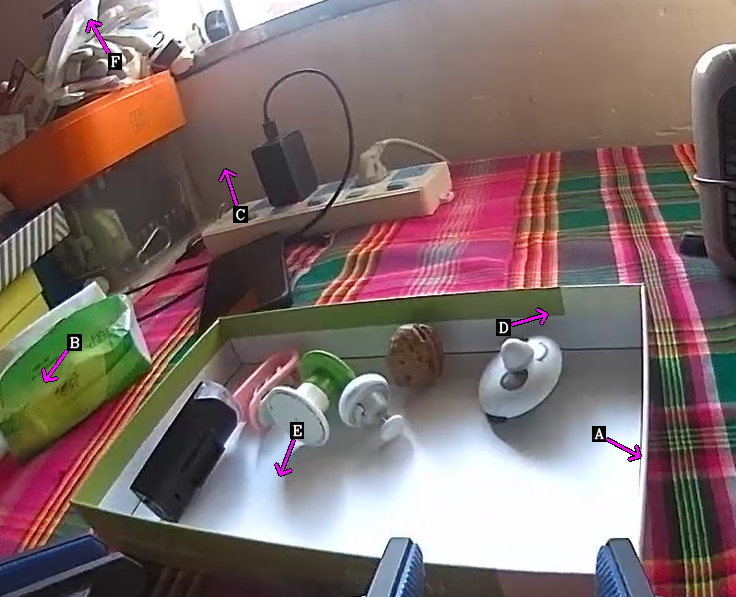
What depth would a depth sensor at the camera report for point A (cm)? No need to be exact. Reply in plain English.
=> Maybe 19 centimetres.
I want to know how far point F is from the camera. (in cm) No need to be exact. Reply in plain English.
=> Somewhere near 55 centimetres.
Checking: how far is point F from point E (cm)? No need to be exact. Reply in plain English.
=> They're about 58 centimetres apart.
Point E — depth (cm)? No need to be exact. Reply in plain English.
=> 25 centimetres.
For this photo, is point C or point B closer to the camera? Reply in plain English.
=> Point B is closer.
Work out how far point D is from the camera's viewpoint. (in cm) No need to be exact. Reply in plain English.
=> Estimated at 25 centimetres.
